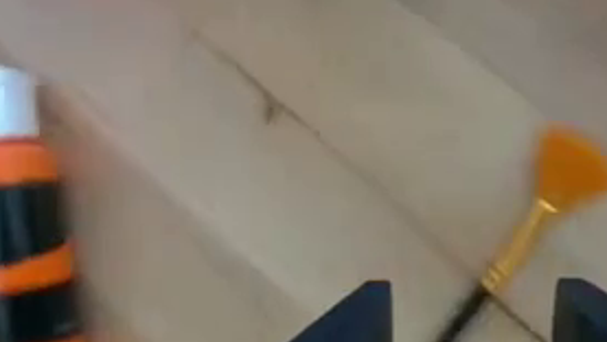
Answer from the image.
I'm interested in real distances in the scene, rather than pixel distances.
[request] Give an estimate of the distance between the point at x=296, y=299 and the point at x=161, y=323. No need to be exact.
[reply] Roughly 5 centimetres.
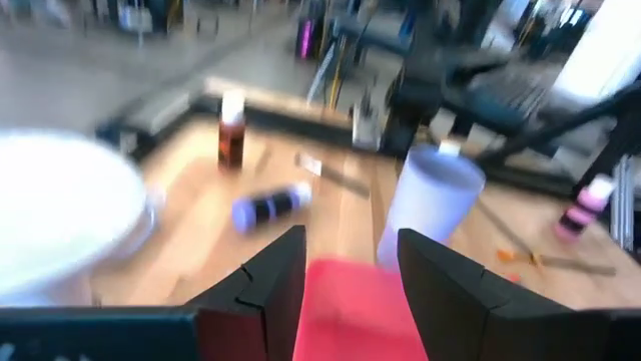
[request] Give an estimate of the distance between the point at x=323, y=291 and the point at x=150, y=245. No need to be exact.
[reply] Roughly 18 centimetres.
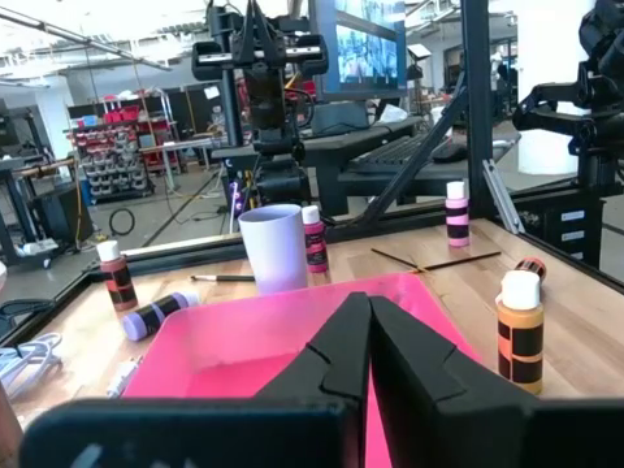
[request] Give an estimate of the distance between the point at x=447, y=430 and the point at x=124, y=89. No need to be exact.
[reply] Roughly 465 centimetres.
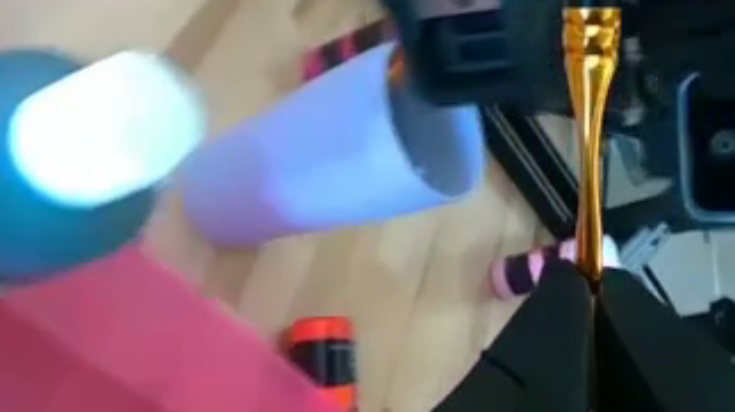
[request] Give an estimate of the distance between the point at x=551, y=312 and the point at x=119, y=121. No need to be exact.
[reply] Roughly 10 centimetres.
